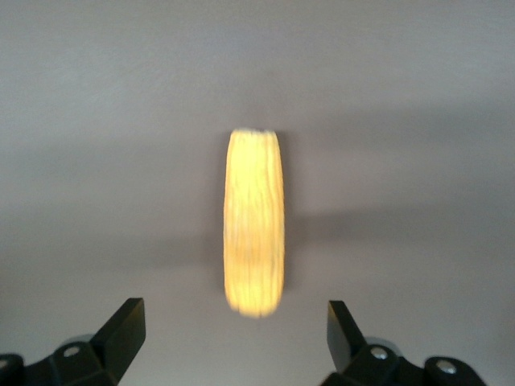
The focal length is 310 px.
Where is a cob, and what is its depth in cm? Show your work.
Position in the image: (255, 221)
Opposite edges: (254, 130), (254, 317)
Apparent size = 317 - 130 = 187 px
Physical size ≈ 15.7 cm
Distance = focal length * physical size / apparent size = 310 * 15.7 / 187 = 26.0 cm
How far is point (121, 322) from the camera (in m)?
0.13
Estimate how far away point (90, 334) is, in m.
0.33
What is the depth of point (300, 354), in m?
0.32
